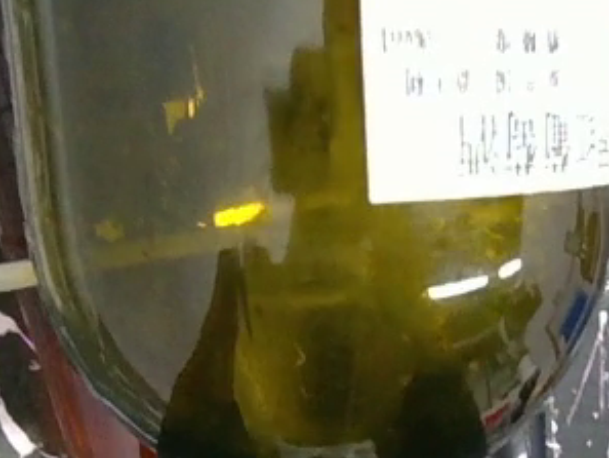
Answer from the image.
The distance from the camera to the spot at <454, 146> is 8.3 centimeters.
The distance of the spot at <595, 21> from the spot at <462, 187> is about 2.4 centimeters.
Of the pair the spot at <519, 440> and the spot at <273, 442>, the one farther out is the spot at <519, 440>.
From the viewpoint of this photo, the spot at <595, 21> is 9.2 centimeters away.
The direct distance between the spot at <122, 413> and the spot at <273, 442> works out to 2.0 centimeters.
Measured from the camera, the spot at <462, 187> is 8.5 centimeters away.
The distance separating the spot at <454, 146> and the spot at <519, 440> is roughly 25.8 centimeters.
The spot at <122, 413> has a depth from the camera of 10.4 centimeters.
